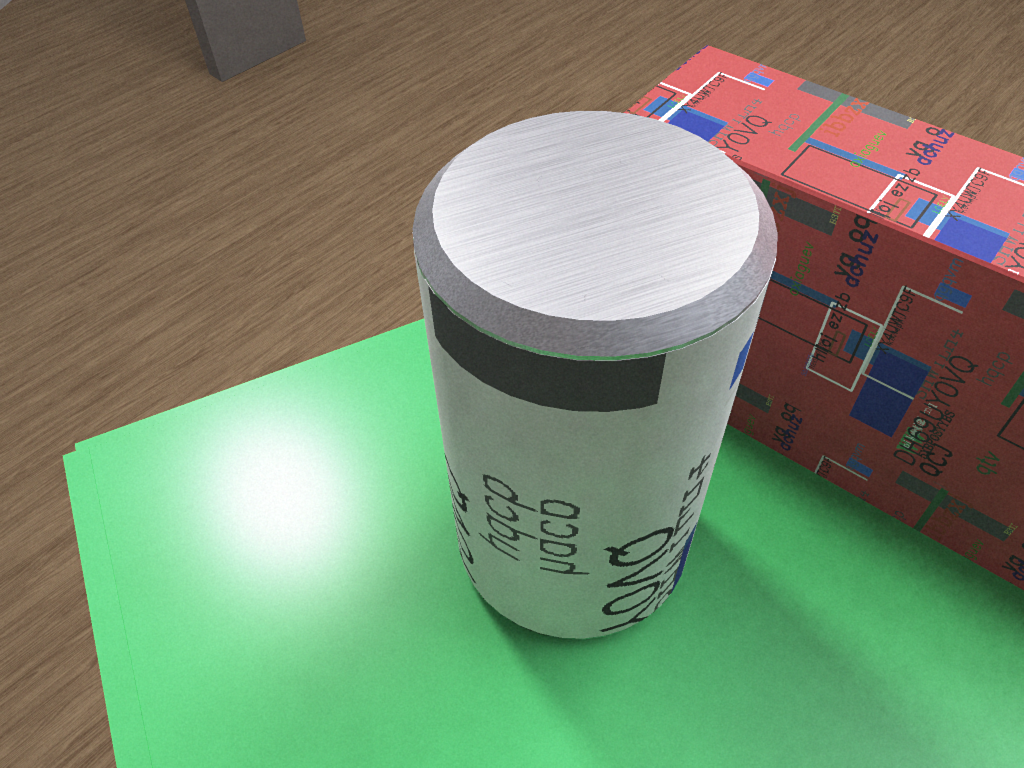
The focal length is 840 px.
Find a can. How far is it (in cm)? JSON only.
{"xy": [586, 354], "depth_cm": 13.2}
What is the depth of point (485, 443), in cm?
16.3
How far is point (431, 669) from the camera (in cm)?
22.1
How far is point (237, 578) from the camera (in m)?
0.238
